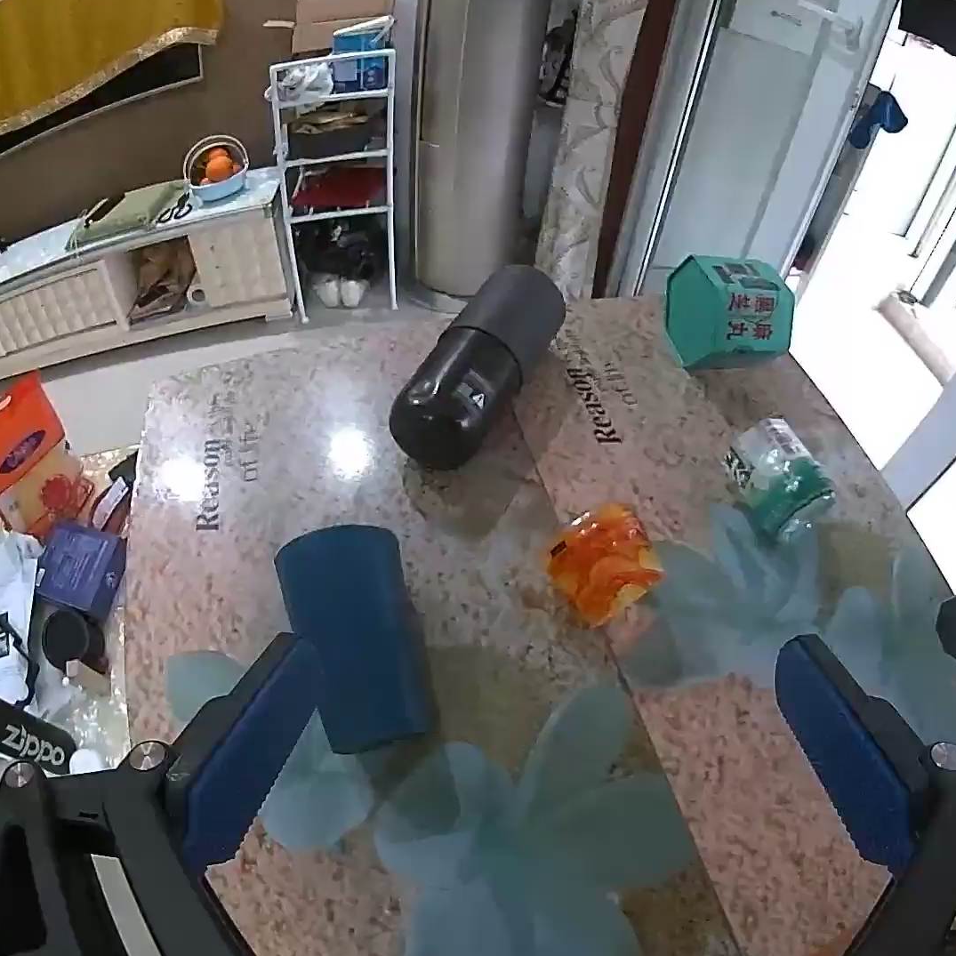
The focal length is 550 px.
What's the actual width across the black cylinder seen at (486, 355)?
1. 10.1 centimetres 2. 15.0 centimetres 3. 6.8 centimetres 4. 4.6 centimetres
3
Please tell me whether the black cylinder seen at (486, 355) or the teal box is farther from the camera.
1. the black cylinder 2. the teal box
2
